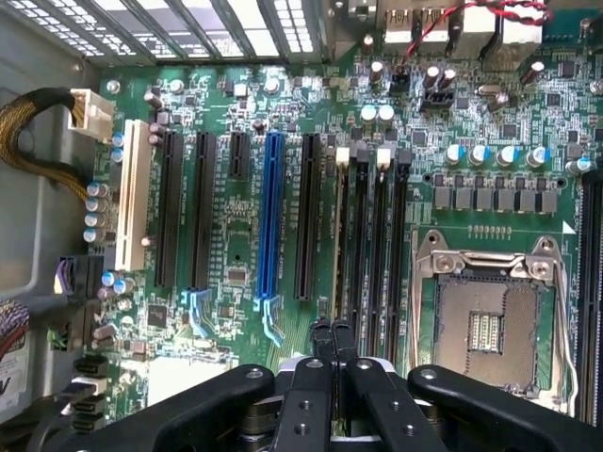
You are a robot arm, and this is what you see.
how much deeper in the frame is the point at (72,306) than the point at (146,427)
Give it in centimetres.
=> around 9.4 cm
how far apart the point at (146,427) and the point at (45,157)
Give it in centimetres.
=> around 18.2 cm
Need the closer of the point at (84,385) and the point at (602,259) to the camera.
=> the point at (602,259)
